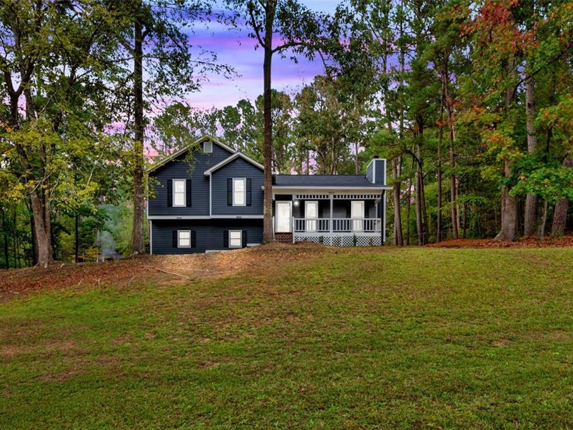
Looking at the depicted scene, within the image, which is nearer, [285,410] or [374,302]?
[285,410]

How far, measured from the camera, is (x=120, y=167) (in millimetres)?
13533

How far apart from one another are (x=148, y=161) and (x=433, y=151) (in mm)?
20537

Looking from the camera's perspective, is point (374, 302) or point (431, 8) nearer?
point (374, 302)

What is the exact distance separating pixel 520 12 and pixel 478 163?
10.2 metres

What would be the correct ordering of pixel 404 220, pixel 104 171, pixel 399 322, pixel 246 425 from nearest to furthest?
pixel 246 425, pixel 399 322, pixel 104 171, pixel 404 220

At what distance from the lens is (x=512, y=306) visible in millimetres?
7603

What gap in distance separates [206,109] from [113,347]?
13.2 meters

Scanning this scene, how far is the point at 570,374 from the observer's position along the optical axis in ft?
15.7

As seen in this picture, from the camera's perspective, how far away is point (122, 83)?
1360cm

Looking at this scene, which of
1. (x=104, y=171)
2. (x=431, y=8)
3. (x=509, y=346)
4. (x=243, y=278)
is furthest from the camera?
(x=431, y=8)

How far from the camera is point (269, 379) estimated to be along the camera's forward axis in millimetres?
4982

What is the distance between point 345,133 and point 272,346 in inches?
1143

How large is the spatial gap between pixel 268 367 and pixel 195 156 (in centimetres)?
1840

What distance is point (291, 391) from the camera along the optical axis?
4.64 meters

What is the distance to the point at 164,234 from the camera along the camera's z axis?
21.7m

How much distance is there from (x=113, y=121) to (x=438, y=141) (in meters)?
19.5

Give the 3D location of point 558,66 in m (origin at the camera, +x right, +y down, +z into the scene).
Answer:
(12.36, -6.76, 16.09)

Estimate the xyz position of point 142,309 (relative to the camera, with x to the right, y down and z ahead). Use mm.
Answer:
(-3574, 2336, 8356)

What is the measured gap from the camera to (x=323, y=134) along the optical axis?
32.3 m

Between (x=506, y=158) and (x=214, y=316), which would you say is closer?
(x=214, y=316)

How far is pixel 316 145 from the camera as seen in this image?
112 feet

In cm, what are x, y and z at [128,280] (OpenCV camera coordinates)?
(-502, 208, 1064)
